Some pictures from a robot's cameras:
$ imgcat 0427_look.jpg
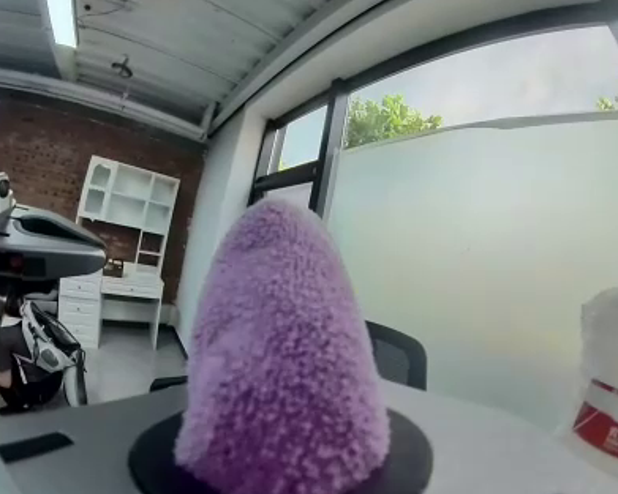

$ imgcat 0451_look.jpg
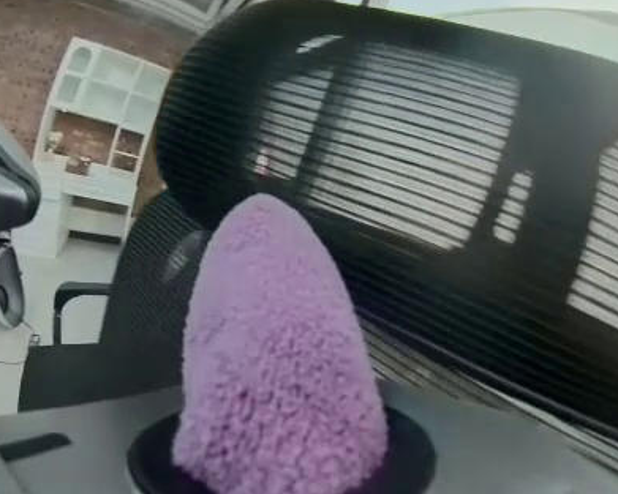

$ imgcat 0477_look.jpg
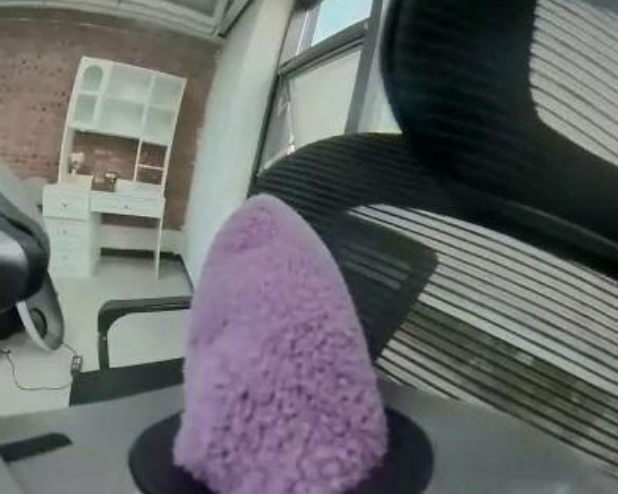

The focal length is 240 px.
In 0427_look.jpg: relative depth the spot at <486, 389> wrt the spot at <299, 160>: -1.24m
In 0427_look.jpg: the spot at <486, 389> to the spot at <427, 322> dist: 0.36m
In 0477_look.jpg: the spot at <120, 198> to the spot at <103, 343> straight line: 1.60m
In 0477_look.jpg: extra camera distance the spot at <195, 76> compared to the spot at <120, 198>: 0.56m
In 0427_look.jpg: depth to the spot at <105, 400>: 1.15m
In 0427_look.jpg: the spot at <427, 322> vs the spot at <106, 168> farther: the spot at <106, 168>
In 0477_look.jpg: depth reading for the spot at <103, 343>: 0.47m
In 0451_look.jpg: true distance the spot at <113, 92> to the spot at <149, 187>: 1.08m
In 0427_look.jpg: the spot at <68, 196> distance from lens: 1.92m
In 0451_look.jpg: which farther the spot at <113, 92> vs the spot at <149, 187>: the spot at <149, 187>
